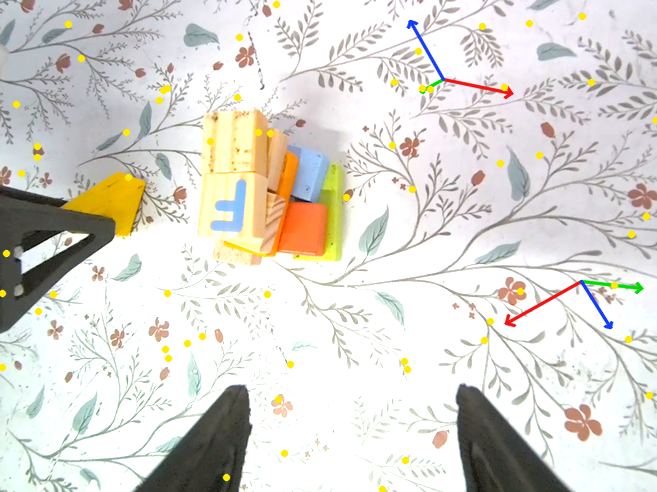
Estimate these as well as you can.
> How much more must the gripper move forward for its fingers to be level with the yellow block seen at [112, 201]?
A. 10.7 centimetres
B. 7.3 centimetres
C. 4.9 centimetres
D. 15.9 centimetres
D. 15.9 centimetres
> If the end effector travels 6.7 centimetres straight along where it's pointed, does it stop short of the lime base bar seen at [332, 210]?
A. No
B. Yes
B. Yes
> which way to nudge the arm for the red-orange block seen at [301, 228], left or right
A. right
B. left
B. left
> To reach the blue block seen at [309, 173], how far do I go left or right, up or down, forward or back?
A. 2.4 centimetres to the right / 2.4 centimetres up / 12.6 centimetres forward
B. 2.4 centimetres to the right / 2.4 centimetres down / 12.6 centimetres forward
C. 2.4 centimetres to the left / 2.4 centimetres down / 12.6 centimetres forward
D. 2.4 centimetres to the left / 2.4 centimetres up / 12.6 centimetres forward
D. 2.4 centimetres to the left / 2.4 centimetres up / 12.6 centimetres forward
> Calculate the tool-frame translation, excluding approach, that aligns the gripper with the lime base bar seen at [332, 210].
1.1 centimetres to the left / 0.1 centimetres up
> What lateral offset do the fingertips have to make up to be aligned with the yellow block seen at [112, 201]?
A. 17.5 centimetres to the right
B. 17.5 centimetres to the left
B. 17.5 centimetres to the left
